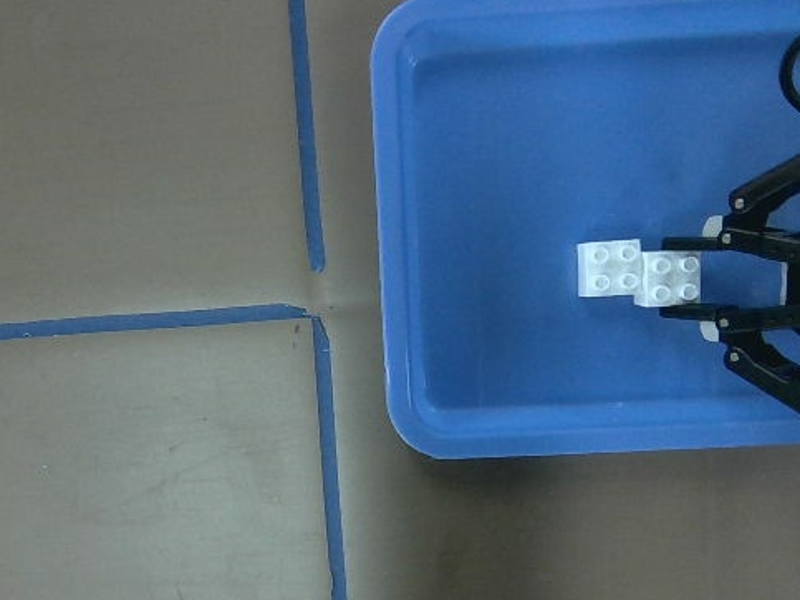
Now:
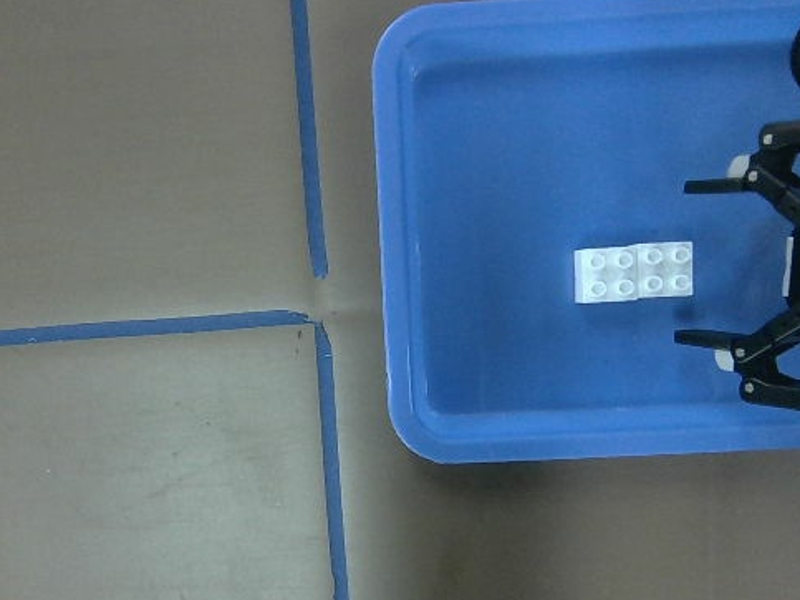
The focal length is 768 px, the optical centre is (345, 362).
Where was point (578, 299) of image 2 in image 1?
[582, 293]
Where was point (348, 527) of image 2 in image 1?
[346, 523]
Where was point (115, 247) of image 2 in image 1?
[110, 241]
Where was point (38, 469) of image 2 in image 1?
[34, 465]
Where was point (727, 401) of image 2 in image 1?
[727, 396]
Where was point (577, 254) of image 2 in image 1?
[580, 248]
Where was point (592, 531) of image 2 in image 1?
[591, 526]
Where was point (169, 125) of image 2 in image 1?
[165, 116]
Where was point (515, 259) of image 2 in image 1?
[515, 253]
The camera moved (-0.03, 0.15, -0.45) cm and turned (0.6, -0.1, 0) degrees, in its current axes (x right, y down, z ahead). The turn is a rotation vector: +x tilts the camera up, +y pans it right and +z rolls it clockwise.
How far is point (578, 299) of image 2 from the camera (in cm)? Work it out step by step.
In image 1: (582, 293)
Lens distortion: small
With the camera's turn undone = (582, 293) rotated by (-0.6, 0.1, 0) degrees = (583, 301)
Parallax in x = 583 − 578 = 5 px, too small to triangulate
Estimated depth ≈ 46.7 cm
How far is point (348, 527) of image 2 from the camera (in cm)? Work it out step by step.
In image 1: (346, 523)
Lens distortion: small
With the camera's turn undone = (346, 523) rotated by (-0.6, 0.1, 0) degrees = (347, 531)
Parallax in y = 531 − 527 = 4 px, too small to triangulate
Estimated depth ≈ 49.9 cm
